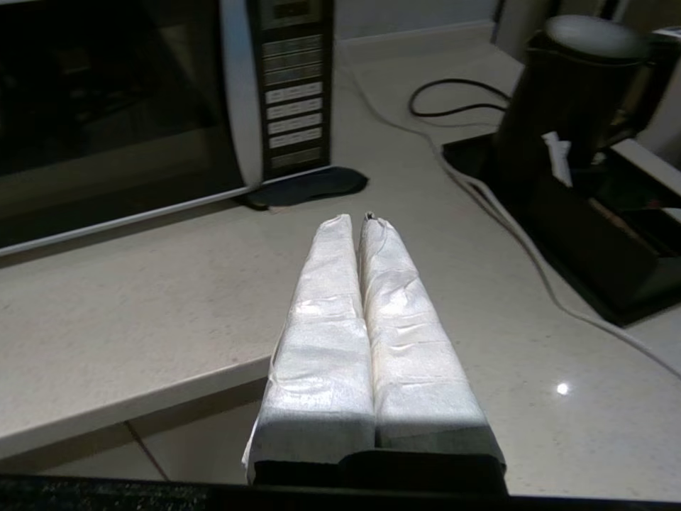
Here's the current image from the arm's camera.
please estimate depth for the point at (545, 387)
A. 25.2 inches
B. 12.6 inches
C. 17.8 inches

C

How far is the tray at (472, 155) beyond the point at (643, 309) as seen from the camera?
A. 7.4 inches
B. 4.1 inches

A

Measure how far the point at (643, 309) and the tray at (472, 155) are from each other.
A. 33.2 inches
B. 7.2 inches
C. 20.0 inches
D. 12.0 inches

D

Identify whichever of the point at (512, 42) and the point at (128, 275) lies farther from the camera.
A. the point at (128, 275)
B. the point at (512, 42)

B

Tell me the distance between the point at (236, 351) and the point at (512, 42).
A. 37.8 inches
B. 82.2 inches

A

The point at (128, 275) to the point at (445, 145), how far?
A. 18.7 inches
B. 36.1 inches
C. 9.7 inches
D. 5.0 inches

A

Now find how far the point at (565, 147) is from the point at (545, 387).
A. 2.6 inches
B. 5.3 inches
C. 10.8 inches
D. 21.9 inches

C

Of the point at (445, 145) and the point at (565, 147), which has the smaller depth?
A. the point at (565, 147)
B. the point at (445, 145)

A

